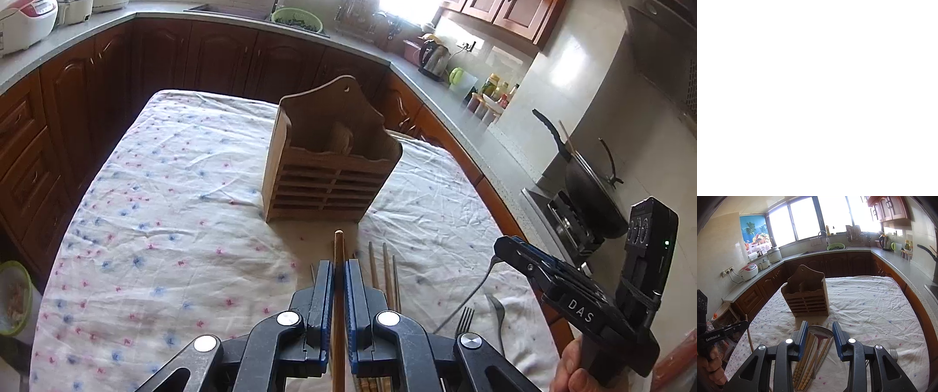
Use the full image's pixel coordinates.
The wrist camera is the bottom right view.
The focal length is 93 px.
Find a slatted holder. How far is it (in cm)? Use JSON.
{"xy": [807, 294], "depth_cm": 29.1}
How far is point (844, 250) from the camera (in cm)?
114.5
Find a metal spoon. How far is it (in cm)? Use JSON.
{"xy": [821, 331], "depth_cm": 11.5}
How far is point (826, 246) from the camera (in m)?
1.62
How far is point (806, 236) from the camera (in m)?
1.76
